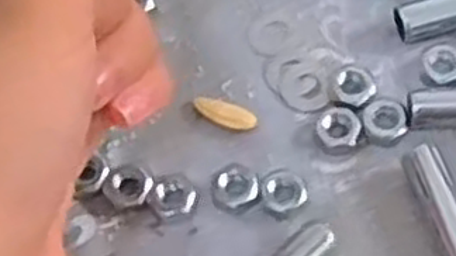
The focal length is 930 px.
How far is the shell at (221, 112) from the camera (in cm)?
28.2
